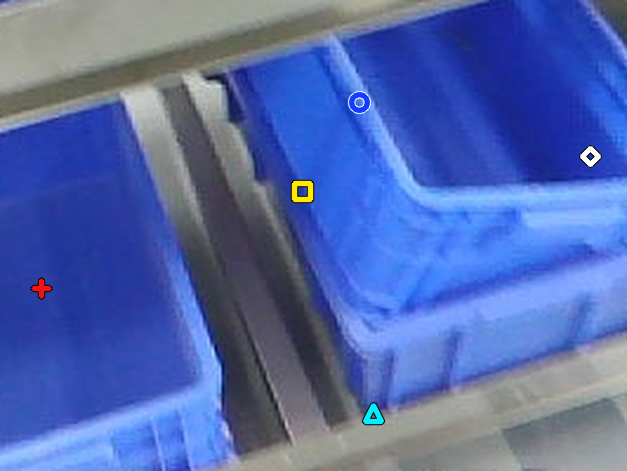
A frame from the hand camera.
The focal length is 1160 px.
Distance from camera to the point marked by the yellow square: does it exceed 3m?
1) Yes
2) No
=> 2
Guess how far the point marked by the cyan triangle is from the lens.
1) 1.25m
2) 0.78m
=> 1
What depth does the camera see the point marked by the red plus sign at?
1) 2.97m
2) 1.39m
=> 2
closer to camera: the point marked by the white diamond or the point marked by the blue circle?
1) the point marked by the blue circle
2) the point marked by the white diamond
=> 1
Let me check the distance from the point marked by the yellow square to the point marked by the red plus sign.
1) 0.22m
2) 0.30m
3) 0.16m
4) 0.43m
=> 4
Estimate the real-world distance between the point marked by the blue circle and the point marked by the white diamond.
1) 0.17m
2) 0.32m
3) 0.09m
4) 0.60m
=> 2
